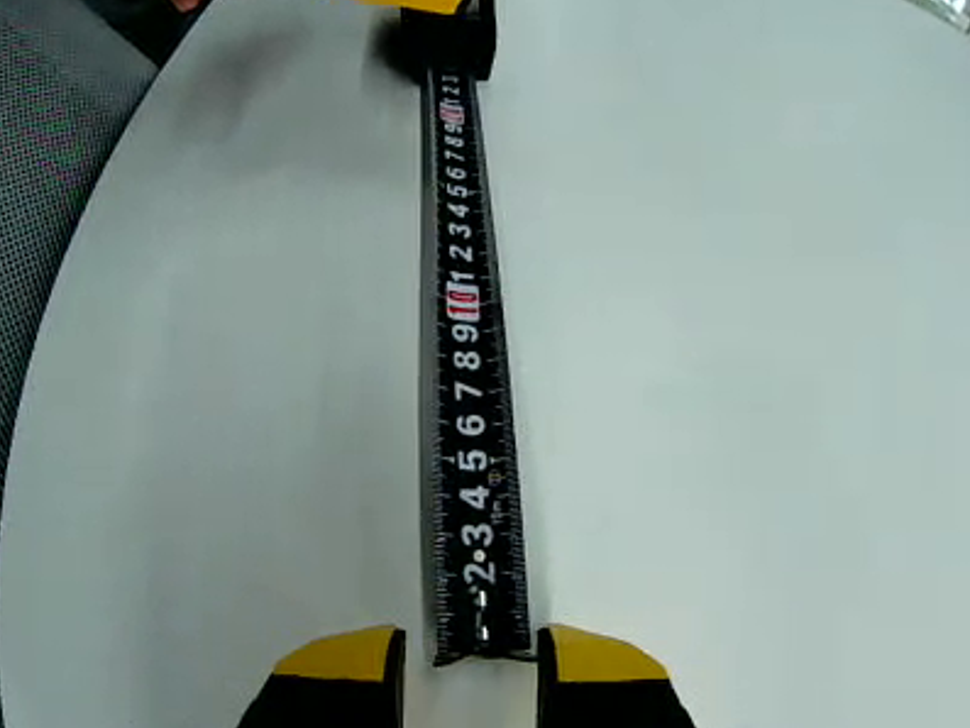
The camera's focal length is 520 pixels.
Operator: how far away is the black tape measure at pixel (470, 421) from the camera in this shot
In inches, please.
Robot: About 5.7 inches.
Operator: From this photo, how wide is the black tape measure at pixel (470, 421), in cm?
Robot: About 2.3 centimeters.
